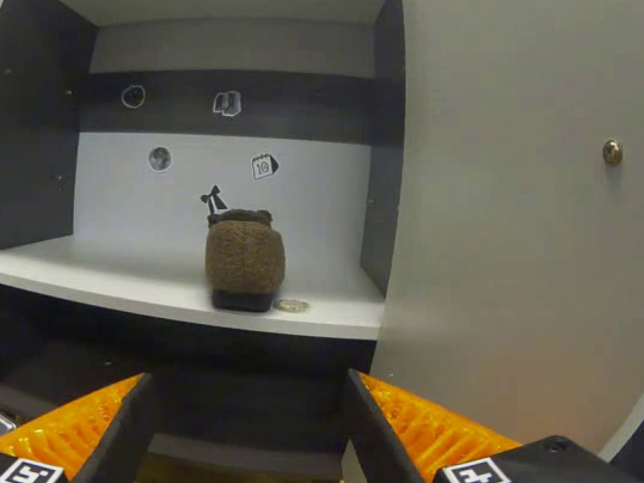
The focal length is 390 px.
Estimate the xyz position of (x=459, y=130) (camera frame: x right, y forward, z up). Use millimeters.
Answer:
(82, 205, 70)

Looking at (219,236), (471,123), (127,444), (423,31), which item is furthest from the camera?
(219,236)

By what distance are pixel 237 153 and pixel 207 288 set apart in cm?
26.2

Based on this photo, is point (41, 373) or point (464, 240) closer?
point (464, 240)

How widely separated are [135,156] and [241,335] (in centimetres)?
36.7

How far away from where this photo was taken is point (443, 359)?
200 mm

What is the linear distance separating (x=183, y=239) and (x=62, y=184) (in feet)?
0.743

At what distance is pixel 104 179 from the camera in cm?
54.0

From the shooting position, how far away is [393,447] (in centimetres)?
9.3

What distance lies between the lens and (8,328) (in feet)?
1.197

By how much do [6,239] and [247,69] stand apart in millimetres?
456

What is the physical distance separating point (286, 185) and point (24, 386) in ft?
1.636

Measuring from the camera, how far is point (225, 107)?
0.536m

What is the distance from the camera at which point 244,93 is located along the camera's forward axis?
0.535 m

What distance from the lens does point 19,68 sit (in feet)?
1.079

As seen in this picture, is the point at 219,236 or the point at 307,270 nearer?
the point at 219,236

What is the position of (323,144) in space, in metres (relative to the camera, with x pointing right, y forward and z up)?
(0.005, 0.560, 0.166)

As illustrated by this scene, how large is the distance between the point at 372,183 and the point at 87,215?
1.526 ft

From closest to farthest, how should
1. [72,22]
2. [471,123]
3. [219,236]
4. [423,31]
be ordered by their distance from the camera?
[471,123], [423,31], [219,236], [72,22]

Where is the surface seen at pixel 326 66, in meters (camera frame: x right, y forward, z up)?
(0.017, 0.538, 0.306)

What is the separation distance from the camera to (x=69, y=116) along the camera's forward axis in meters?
0.482

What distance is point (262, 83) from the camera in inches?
21.03
